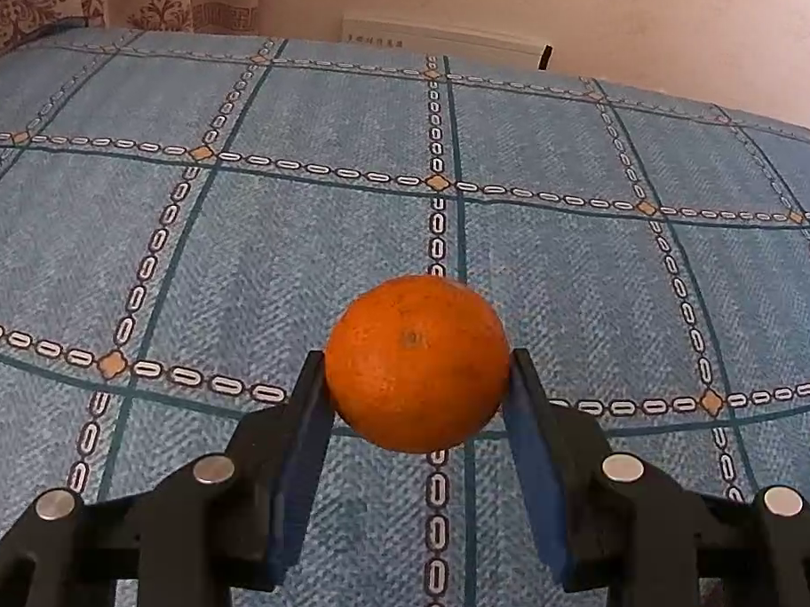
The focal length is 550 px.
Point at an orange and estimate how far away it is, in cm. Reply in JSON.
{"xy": [416, 358], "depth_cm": 10.4}
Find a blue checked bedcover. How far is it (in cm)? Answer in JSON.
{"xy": [110, 246], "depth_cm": 22.3}
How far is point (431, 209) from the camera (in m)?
0.275
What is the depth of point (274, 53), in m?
0.384
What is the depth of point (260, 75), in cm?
35.2
